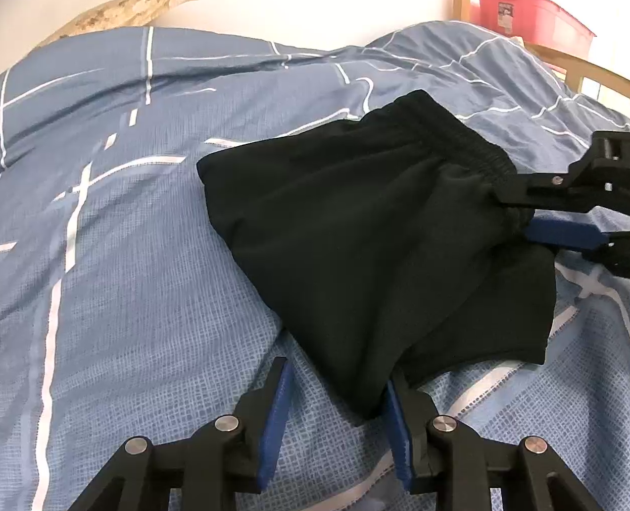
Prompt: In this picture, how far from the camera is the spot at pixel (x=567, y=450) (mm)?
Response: roughly 72 millimeters

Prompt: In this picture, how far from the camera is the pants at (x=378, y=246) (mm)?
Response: roughly 135 millimeters

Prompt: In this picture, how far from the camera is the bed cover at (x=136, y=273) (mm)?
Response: roughly 169 millimeters

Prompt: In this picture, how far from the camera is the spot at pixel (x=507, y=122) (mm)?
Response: roughly 349 millimeters

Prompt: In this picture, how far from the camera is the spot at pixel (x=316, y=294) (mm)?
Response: roughly 126 millimeters

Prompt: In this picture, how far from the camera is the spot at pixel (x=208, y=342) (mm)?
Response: roughly 129 millimeters

